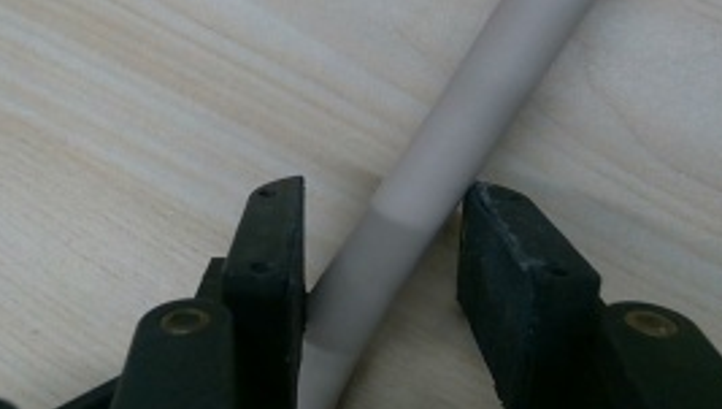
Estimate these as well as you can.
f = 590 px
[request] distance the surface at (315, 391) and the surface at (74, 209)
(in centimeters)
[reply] 7
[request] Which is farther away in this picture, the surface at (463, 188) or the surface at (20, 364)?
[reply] surface at (20, 364)
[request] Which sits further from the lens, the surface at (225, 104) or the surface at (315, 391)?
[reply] surface at (225, 104)
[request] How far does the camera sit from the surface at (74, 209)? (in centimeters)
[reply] 13
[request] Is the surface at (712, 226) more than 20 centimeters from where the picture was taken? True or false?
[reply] False.
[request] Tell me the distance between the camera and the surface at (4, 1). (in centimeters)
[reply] 13
